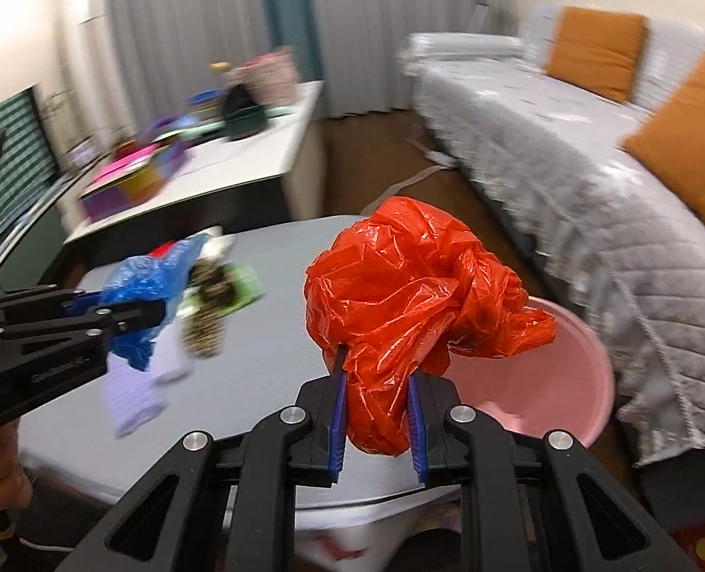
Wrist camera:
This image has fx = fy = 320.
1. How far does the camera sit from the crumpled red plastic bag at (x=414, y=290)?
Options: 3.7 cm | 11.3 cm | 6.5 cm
11.3 cm
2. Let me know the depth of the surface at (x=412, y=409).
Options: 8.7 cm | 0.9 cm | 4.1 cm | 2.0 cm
8.7 cm
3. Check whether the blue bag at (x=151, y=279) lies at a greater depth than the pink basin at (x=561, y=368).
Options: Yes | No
No
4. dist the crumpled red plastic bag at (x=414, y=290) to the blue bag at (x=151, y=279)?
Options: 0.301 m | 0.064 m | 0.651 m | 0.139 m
0.139 m
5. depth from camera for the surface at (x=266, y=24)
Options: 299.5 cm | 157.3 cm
157.3 cm
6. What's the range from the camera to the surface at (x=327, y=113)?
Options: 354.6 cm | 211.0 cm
211.0 cm
